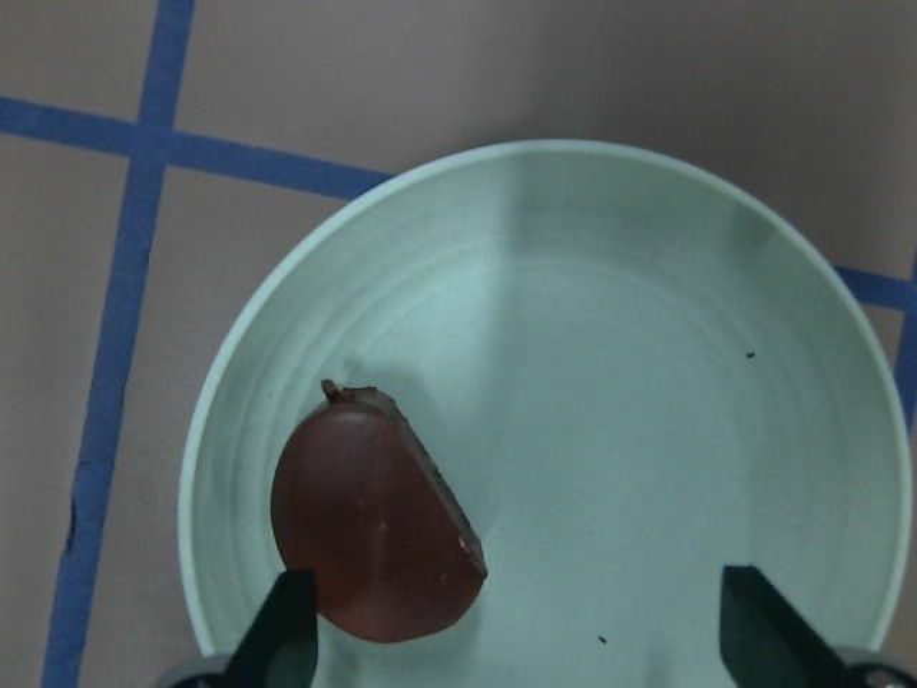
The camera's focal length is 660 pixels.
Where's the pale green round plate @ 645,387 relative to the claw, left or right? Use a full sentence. To center on the pale green round plate @ 645,387, the arm must translate right.
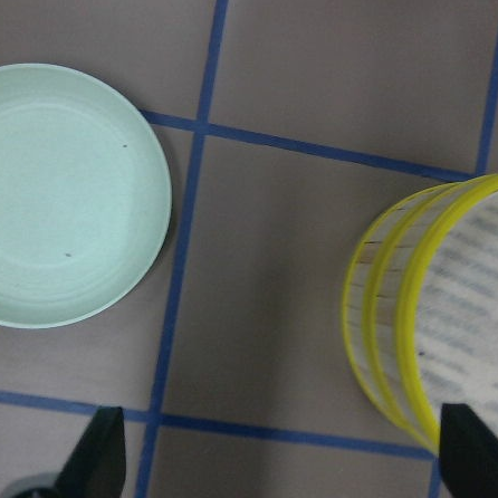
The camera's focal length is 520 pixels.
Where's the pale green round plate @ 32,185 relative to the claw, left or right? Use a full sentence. To center on the pale green round plate @ 32,185, the arm must translate left.
